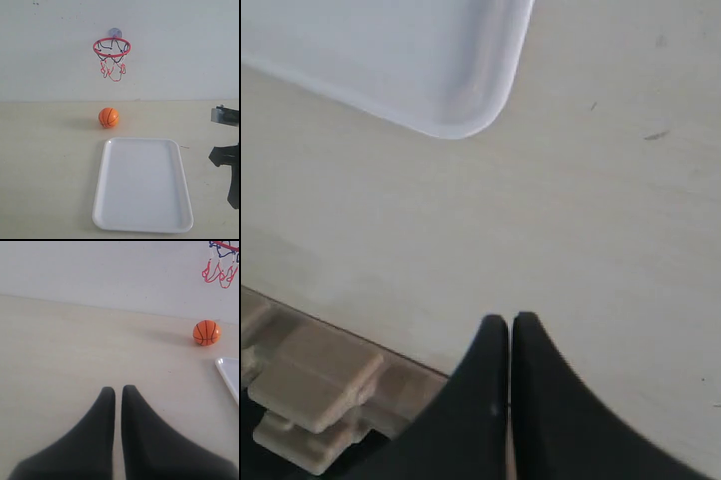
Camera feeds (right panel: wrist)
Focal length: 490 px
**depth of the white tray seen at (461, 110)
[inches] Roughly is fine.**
Estimated at 8 inches.

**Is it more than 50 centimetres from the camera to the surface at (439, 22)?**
no

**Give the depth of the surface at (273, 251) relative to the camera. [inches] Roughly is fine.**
About 12 inches.

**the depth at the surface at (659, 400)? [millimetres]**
About 244 millimetres.

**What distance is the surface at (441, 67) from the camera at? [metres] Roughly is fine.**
0.21 metres.

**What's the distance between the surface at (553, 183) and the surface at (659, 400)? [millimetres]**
Around 122 millimetres.

